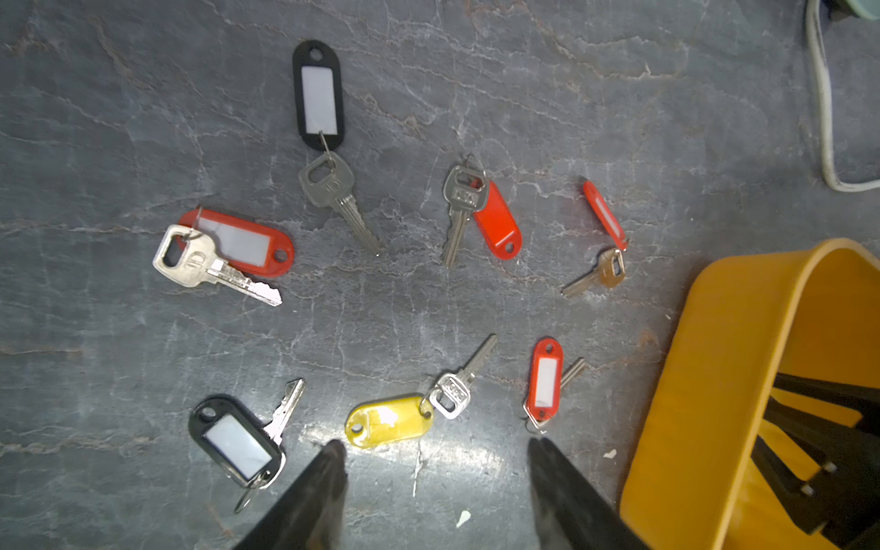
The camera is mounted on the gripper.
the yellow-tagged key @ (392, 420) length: 0.049 m.
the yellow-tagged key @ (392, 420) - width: 0.022 m.
